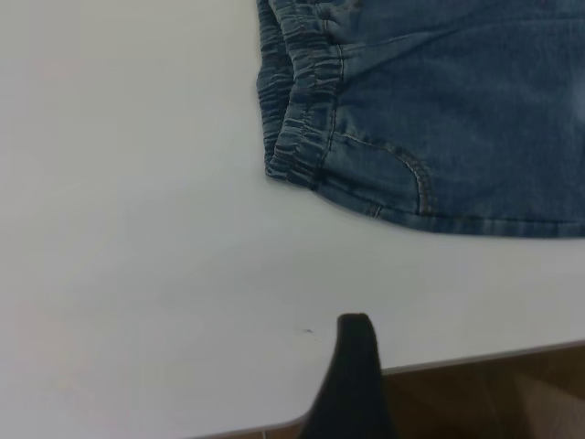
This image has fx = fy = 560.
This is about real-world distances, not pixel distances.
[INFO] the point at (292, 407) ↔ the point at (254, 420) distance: 2.6 cm
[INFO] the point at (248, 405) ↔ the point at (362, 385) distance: 29.6 cm
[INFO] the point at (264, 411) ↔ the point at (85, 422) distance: 12.2 cm
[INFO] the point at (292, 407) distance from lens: 37.1 cm
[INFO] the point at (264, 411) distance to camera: 37.2 cm
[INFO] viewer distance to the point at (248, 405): 37.3 cm
